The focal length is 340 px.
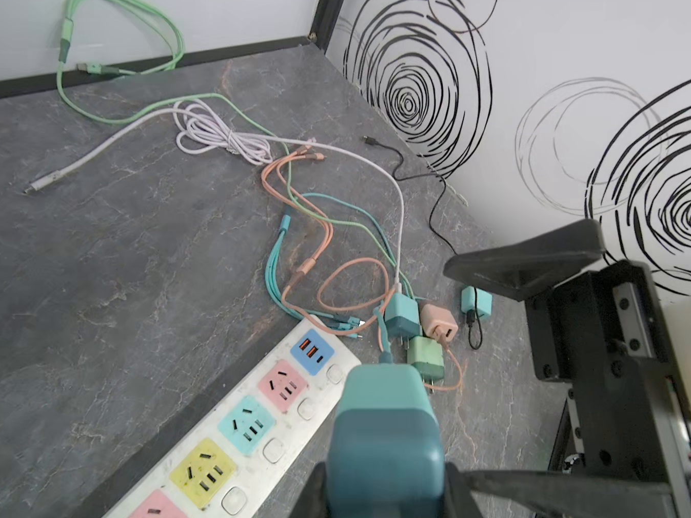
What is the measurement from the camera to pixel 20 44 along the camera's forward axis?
41.7 cm

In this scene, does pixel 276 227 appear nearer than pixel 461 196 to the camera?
Yes

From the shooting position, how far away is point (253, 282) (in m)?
0.391

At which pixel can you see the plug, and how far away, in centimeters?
[385, 449], 7.1 centimeters

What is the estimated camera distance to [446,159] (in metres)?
0.664

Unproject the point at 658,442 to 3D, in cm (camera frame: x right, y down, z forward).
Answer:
(12.7, 7.0, 12.1)

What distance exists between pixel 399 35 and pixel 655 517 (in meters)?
0.688

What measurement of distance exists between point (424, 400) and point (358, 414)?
19 millimetres

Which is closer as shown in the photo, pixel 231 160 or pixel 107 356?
pixel 107 356

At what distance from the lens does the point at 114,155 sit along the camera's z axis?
0.406 meters

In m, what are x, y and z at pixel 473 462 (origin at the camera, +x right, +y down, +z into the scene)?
(0.152, 0.227, 0.379)

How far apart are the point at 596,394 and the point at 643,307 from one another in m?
0.047

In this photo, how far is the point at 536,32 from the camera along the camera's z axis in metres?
0.487

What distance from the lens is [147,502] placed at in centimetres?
24.8

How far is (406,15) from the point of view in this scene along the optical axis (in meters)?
0.602

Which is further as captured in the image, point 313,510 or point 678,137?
point 678,137

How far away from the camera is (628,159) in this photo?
47.1 centimetres

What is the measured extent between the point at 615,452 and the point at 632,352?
4.5 centimetres
